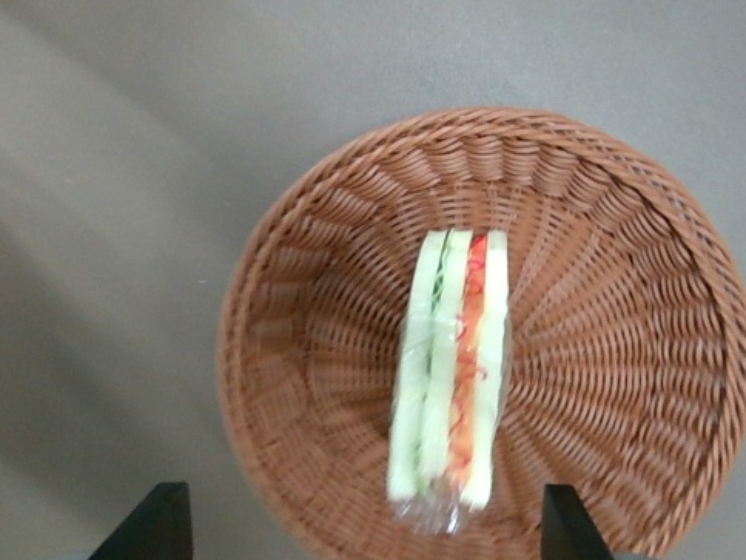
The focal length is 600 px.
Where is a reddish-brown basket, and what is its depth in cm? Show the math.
Location: (632, 374)
Edge pixels: (243, 468), (724, 247)
Span in pixels = sqrt((724 - 243)^2 + (468 - 247)^2) = 529 px
Real span ≈ 28.9 cm
Depth = focal length * real span / span in pixels = 600 * 28.9 / 529 = 32.8 cm
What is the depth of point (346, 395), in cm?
37.9
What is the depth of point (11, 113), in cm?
36.8
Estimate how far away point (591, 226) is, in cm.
34.9
